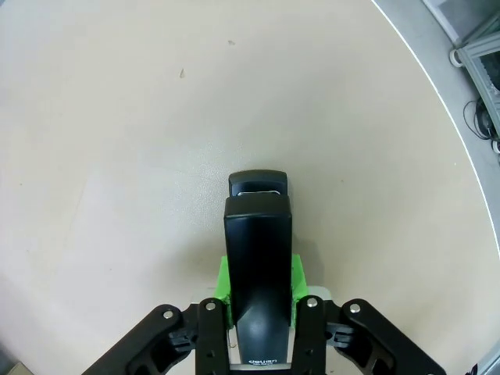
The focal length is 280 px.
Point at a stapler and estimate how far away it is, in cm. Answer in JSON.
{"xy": [259, 241], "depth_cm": 10.9}
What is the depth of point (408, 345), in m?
0.07
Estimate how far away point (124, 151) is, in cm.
15.7
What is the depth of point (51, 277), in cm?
17.2
